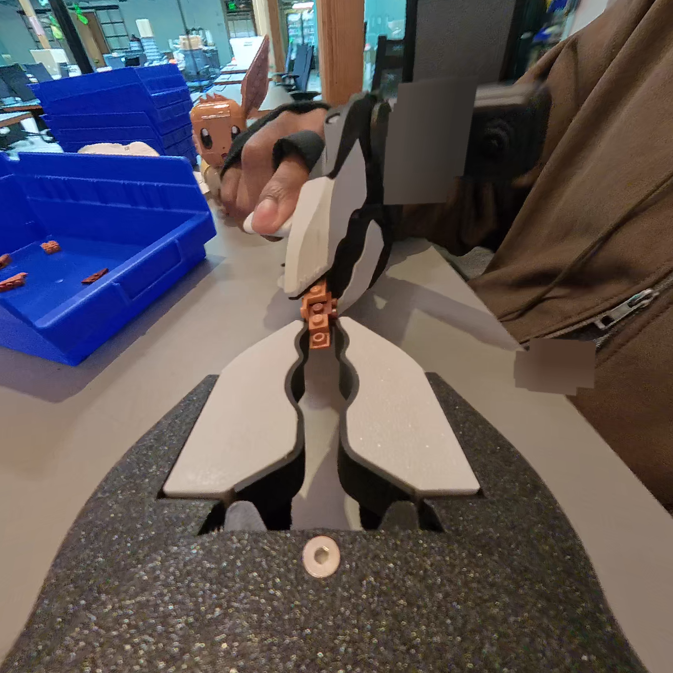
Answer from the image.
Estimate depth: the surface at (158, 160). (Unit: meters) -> Looks like 0.315 m.
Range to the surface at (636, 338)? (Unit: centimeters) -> Depth: 21.1 cm.
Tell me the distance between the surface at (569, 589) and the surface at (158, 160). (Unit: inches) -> Looks like 16.1 in.
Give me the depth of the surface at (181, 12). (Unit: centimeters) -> The depth is 484.0 cm.
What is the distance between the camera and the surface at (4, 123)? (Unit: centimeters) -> It's about 198.6 cm away.
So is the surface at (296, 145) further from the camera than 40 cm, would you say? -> no
